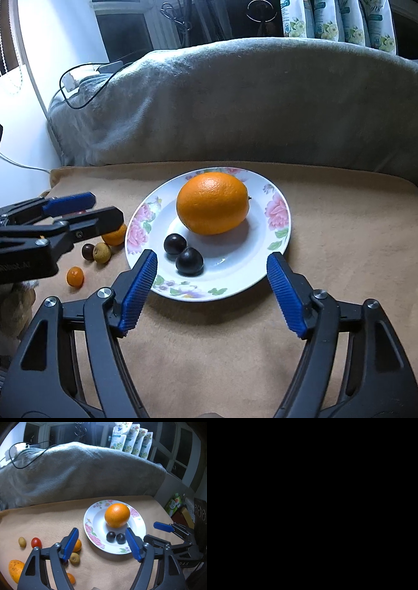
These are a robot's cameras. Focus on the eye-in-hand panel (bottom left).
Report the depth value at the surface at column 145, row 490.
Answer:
34.7 centimetres
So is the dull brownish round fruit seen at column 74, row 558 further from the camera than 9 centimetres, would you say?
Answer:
Yes
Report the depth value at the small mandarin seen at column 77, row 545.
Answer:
15.1 centimetres
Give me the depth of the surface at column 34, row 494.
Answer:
17.2 centimetres
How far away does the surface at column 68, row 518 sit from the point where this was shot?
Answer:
22.4 centimetres
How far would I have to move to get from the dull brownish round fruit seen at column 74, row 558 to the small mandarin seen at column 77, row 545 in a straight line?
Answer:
3.1 centimetres
